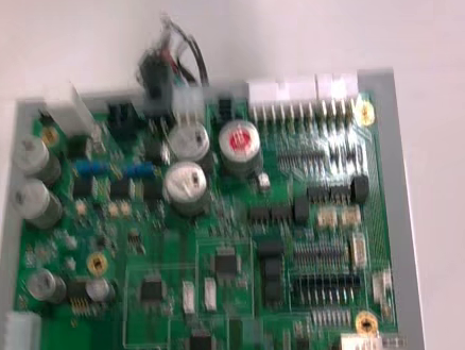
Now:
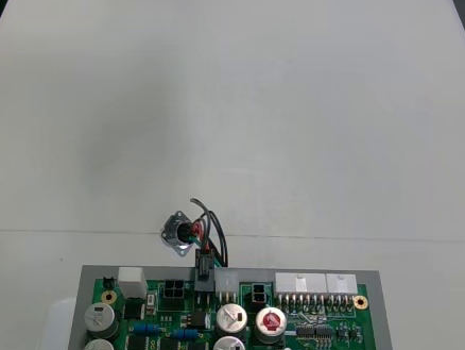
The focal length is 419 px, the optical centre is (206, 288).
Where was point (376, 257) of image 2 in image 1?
[408, 90]
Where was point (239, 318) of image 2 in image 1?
[198, 142]
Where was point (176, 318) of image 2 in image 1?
[128, 153]
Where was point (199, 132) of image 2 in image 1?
out of view
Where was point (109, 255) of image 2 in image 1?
hidden
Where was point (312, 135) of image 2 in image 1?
out of view
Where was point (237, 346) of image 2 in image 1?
[194, 175]
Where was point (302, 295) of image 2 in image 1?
[283, 106]
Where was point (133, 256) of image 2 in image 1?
hidden
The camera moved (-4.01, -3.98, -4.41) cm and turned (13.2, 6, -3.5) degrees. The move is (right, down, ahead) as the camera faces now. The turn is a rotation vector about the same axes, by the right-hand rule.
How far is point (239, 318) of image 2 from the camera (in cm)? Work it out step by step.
Match in image 1: (198, 142)
Lens distortion: small
With the camera's turn undone = (198, 142) rotated by (-13.2, -6, 3.5) degrees = (161, 242)
Shift in x = 161 − 239 = -78 px
Pixels from centre = 161 − 206 = -45 px
Depth = (focal length × move right − pixels from centre × move ahead) / shift = (419 × (-4.01) − (-45) × (-4.41)) / (-78) = (-1680.19 − 198.45) / (-78) = -1878.64 / (-78) = 24.1 cm
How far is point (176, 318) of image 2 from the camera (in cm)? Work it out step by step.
Match in image 1: (128, 153)
Lens distortion: small
With the camera's turn undone = (128, 153) rotated by (-13.2, -6, 3.5) degrees = (92, 246)
Shift in x = 92 − 176 = -84 px
Pixels from centre = 92 − 206 = -114 px
Depth = (focal length × move right − pixels from centre × move ahead) / shift = (419 × (-4.01) − (-114) × (-4.41)) / (-84) = (-1680.19 − 502.74) / (-84) = -2182.93 / (-84) = 26.0 cm
